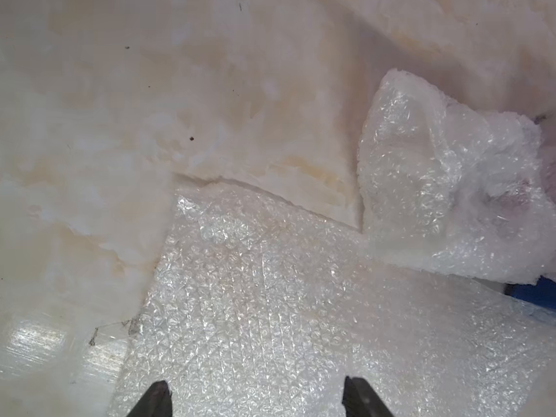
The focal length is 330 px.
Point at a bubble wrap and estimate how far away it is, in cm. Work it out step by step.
Position in the image: (461, 213)
Edges: (358, 159), (547, 197)
Span in pixels = √((547 − 358)² + (197 − 159)²) = 193 px
Actual span ≈ 13.6 cm
Distance = focal length × actual span / span in pixels = 330 × 13.6 / 193 = 23.3 cm
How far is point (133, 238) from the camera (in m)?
0.24
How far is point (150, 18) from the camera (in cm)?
23.1
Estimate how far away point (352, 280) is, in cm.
29.4
